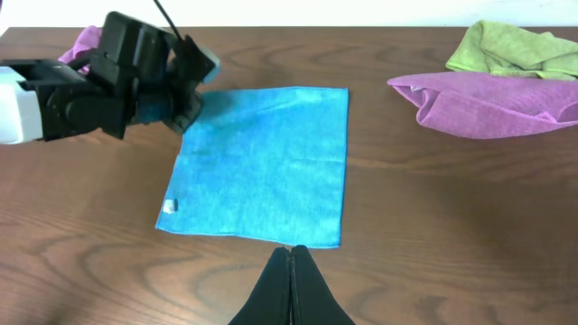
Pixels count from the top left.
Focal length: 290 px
- If the purple cloth seen at (476, 105) were slid sideways to the farther side edge of the photo, which edge would it reach, right or left?
= left
- If this photo were rotated 180 degrees, which side would the lime-green cloth seen at (502, 50) be on, right or left?
= left
